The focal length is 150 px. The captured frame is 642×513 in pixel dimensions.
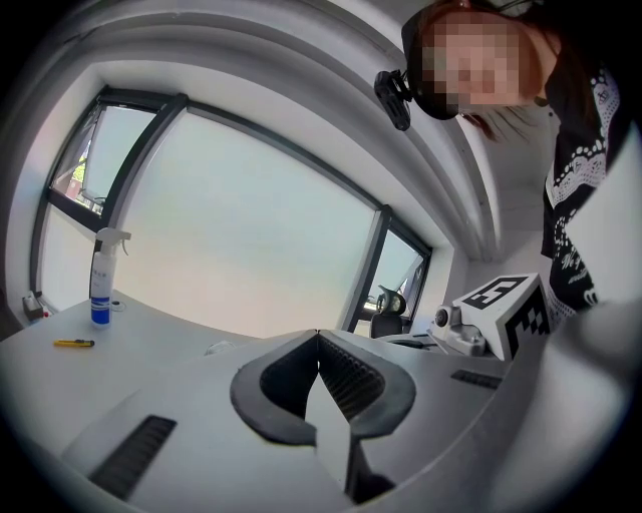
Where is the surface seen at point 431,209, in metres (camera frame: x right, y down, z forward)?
(0.889, -0.370, 1.005)

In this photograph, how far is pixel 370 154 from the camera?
69.4 cm

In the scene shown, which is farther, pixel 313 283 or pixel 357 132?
pixel 313 283

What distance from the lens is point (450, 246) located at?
1.287 meters

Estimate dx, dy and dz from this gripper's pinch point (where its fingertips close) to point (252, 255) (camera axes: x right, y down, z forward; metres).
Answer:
(-0.384, -0.056, 0.696)

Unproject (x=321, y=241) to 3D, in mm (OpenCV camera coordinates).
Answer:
(14, -96, 989)

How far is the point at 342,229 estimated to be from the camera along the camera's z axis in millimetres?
1055

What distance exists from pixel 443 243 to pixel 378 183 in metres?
1.028

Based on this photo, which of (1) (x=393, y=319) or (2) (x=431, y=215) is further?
(2) (x=431, y=215)

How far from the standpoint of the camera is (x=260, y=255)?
826 millimetres

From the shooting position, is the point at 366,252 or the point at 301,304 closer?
the point at 301,304

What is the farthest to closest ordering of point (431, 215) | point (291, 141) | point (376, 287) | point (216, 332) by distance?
point (376, 287) > point (431, 215) > point (291, 141) > point (216, 332)

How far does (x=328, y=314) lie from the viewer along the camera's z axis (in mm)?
1051

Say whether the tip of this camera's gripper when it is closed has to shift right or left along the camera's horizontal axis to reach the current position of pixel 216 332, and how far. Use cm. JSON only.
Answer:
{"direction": "left", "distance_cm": 36.7}

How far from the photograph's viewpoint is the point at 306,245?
0.944 meters

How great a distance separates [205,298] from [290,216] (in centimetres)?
67.8

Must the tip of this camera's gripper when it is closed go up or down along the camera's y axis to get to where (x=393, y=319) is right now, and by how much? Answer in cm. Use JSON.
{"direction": "down", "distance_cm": 31.8}

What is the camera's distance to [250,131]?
694 millimetres

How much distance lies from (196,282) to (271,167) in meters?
0.783

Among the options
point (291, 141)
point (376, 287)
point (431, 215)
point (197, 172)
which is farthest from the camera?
point (376, 287)

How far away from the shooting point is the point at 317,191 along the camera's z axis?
0.952m

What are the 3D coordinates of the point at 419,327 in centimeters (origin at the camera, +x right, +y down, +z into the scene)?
(103.4, 73.0, 130.5)

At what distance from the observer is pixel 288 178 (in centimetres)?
86.2

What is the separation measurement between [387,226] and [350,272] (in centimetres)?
46.5

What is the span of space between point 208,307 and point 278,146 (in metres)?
1.026

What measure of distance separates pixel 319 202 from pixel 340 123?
0.485m

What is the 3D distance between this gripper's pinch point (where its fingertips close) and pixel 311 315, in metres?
0.951
